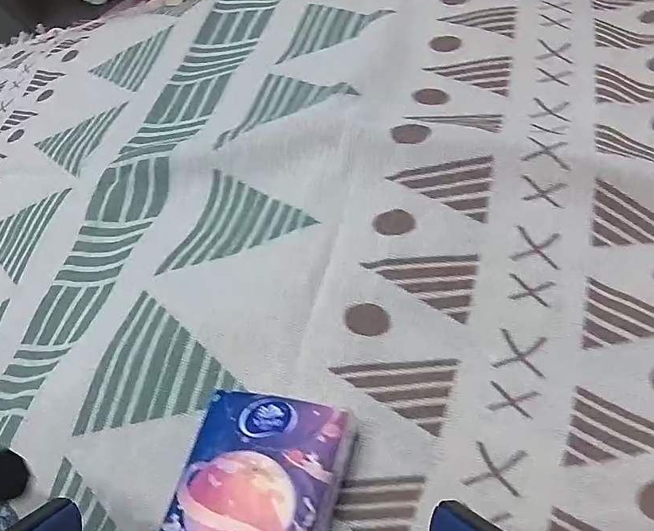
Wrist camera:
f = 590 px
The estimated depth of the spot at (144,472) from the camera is 20.8 cm.
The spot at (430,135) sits 26.6 cm from the camera.
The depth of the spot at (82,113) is 39.7 cm.
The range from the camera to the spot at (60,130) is 39.3 cm.
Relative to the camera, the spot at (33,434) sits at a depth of 22.6 cm.
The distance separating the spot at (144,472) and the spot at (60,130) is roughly 28.5 cm.
